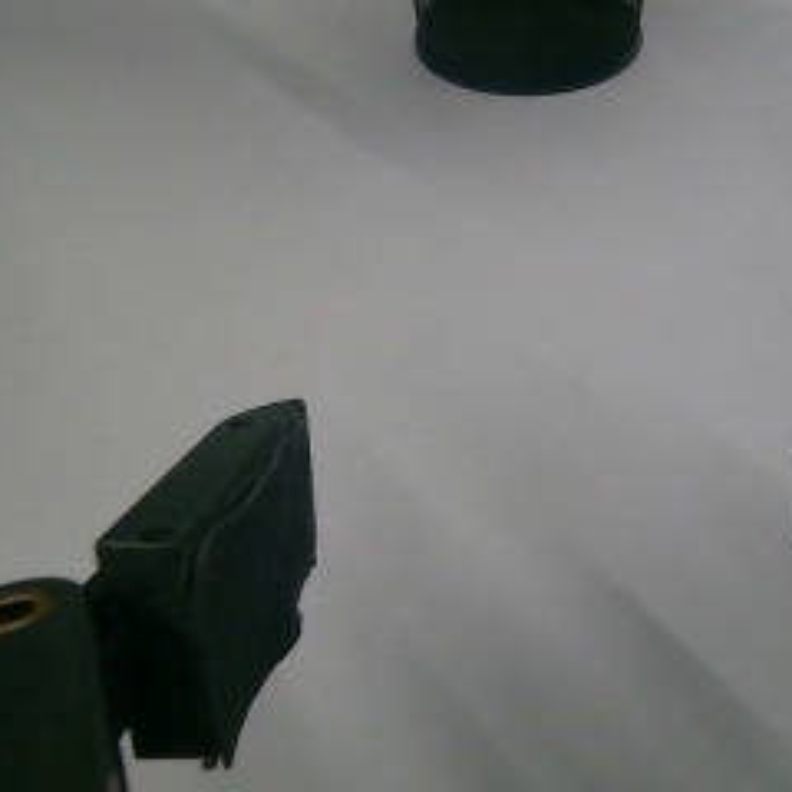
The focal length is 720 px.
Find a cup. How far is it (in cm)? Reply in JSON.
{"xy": [523, 41], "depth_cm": 22.5}
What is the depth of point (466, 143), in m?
0.219
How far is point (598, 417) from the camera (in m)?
0.153
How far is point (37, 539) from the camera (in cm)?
13.8
